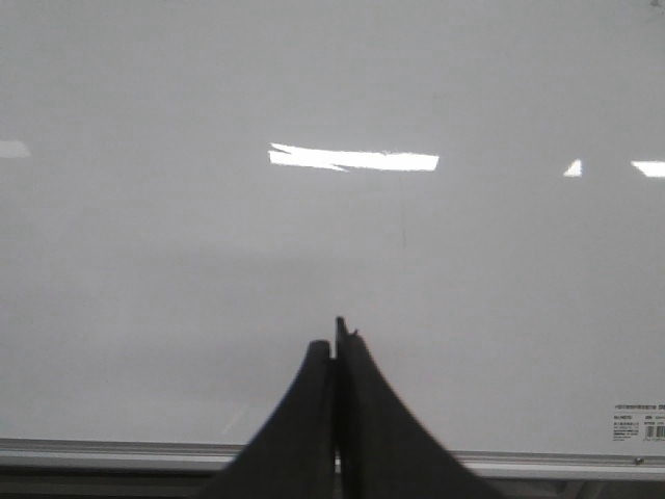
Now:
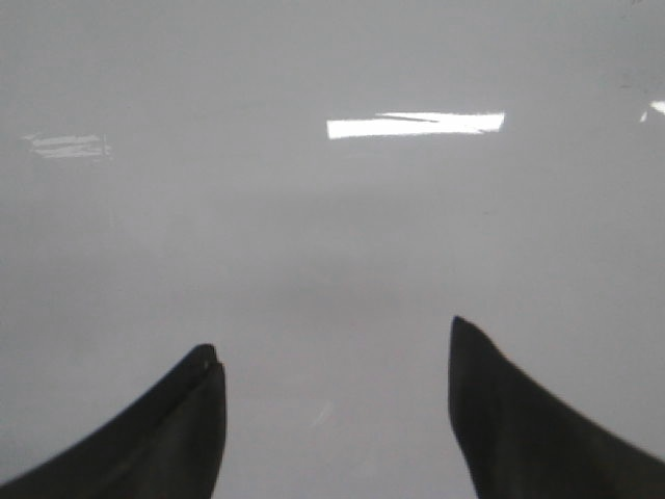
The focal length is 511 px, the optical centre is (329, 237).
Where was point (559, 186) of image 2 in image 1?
[509, 76]
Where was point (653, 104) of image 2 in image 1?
out of view
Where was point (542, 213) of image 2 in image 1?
[490, 104]
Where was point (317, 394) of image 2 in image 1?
[222, 298]
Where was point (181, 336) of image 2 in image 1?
[58, 216]
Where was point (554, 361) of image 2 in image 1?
[494, 271]
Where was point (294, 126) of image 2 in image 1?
out of view
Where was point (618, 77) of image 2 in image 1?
out of view
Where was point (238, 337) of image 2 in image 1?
[131, 222]
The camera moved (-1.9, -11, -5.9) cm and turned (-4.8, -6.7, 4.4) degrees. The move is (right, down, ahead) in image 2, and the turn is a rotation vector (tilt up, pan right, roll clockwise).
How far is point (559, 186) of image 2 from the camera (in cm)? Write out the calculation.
In image 1: (509, 76)
Lens distortion: small
Without the rotation = (509, 76) rotated by (4.8, 6.7, -4.4) degrees = (571, 1)
Disparity in y = 1 - 186 = -185 px
Pixels from centre = 1 - 237 = -236 px
Depth = (focal length × move down - pixels from centre × move ahead) / disparity = (511 × (-11) - (-236) × (-5.9)) / (-185) = (-5621 - 1392.4) / (-185) = -7013.4 / (-185) = 37.9 cm
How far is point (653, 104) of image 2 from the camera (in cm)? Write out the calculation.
In image 1: out of view, so can't triangulate
Estimated depth ≈ 36.9 cm
